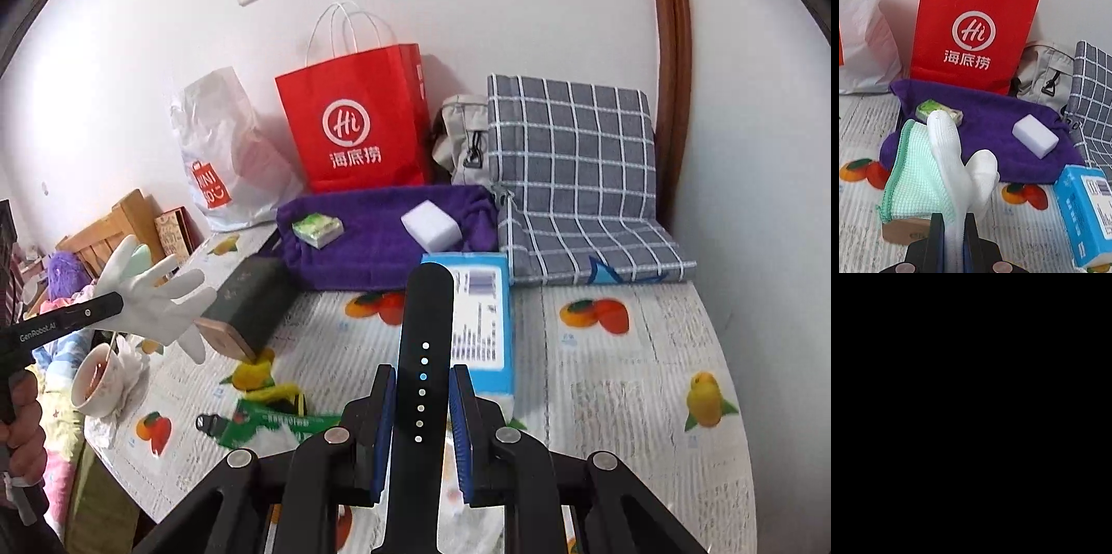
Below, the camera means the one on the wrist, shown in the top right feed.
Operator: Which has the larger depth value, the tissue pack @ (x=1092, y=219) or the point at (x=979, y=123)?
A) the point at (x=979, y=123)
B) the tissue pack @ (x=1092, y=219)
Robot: A
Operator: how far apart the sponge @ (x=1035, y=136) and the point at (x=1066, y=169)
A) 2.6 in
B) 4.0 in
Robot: B
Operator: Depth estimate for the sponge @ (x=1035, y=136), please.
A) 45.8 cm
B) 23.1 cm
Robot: A
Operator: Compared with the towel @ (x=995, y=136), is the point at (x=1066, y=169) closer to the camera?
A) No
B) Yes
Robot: B
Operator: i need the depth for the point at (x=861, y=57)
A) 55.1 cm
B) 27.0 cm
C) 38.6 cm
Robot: C
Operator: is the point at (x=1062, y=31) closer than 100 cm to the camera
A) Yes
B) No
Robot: A
